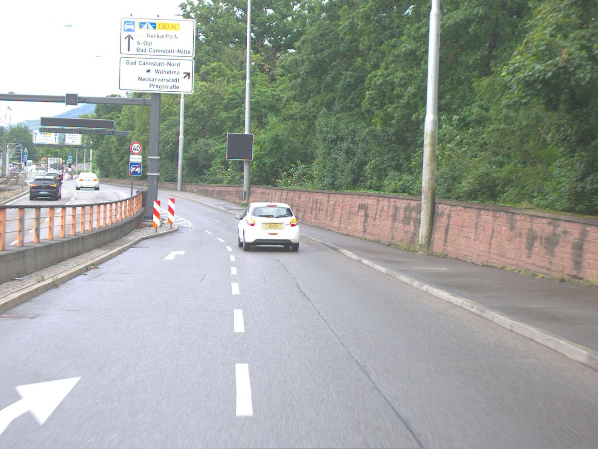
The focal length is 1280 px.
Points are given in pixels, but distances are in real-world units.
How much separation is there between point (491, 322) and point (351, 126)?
42022 mm

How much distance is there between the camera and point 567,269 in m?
23.6

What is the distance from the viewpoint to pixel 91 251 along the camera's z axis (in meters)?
31.5

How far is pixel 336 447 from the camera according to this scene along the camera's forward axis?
26.4 ft

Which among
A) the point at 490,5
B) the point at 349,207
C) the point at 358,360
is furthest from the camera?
the point at 349,207

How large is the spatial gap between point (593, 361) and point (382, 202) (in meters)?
33.2

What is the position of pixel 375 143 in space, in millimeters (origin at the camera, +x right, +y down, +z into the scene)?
(3301, -3506, 55532)

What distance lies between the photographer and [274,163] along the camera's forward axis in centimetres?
7894

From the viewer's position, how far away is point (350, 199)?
5084cm

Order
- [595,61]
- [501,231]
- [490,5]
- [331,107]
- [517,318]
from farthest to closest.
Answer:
1. [331,107]
2. [490,5]
3. [501,231]
4. [595,61]
5. [517,318]

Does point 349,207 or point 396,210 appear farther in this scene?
point 349,207

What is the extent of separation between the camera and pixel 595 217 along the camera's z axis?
2350cm

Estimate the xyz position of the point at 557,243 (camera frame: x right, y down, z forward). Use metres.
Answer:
(4.98, 0.36, 24.70)

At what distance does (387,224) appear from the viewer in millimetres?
43865

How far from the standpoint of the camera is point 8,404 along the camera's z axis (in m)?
9.56

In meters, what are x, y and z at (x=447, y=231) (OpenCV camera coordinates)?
(4.08, 0.20, 35.23)

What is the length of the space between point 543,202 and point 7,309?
643 inches

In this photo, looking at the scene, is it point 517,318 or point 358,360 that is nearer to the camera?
point 358,360

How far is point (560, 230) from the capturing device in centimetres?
2461

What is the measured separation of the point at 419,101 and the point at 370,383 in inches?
1357

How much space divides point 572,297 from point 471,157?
18.2 meters

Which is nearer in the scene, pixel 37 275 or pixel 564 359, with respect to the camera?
pixel 564 359

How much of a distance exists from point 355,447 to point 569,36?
17.2 meters
